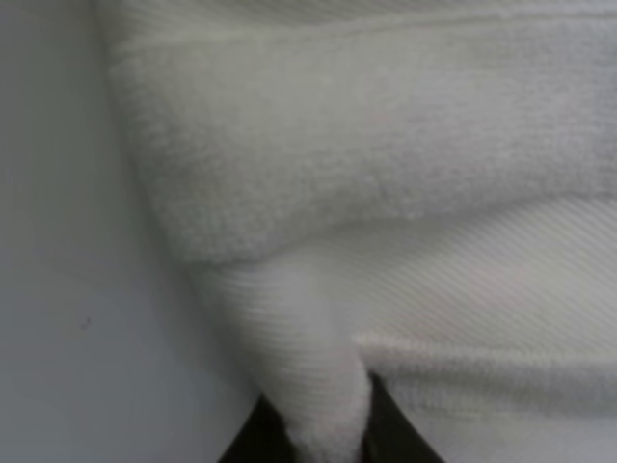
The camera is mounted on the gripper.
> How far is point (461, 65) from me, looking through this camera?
about 8.8 cm
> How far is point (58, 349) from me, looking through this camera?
about 10.5 cm
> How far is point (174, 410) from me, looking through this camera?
about 11.1 cm
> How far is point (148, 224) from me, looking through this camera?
about 9.7 cm
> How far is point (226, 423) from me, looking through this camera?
about 11.2 cm
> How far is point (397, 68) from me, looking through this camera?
about 8.7 cm
